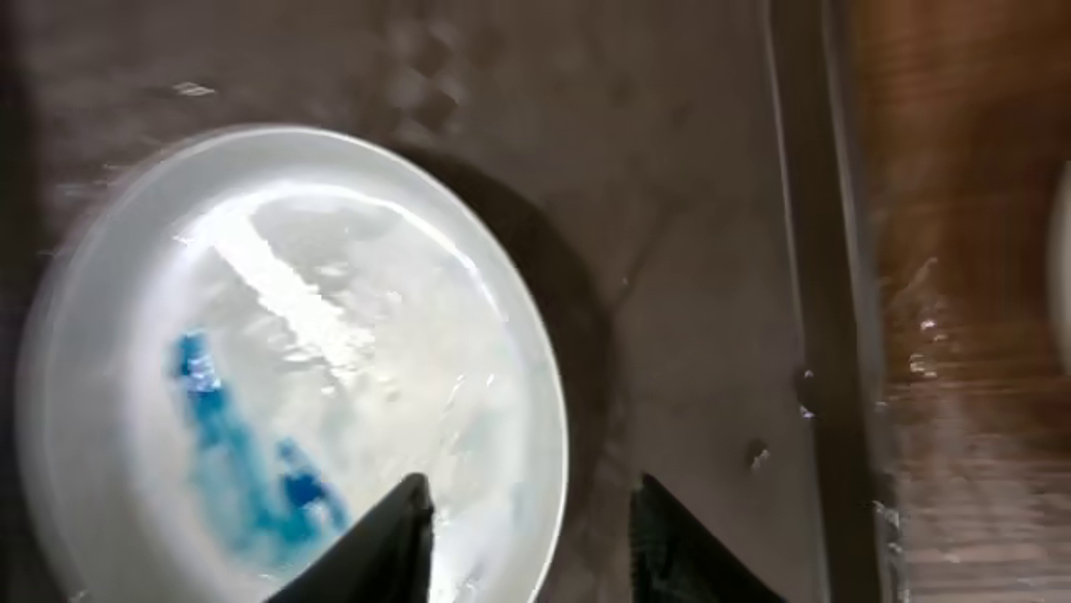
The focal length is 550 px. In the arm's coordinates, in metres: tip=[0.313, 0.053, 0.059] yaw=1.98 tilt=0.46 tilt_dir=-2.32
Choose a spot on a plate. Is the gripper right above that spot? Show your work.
Plate: pixel (288, 352)
Where the gripper would land: (577, 412)
Offset right in the image ≈ -0.099 m
Offset up in the image ≈ 0.016 m
Image right, in the arm's axes = (cos(yaw), sin(yaw)) = (cos(1.98), sin(1.98)) = (-0.398, 0.917)
Image up, in the arm's axes = (-sin(yaw), cos(yaw)) = (-0.917, -0.398)
Move = offset right × image right + offset up × image up = -0.099 × (-0.398, 0.917) + 0.016 × (-0.917, -0.398) = (0.025, -0.097) m
Goal = tip + move = (0.313, 0.053) + (0.025, -0.097) = (0.338, -0.044) m
Length of the move = √(0.025² + (-0.097)²) = 0.100 m
Lined up (within 0.02 m)? 0.100 ≥ 0.02, so no
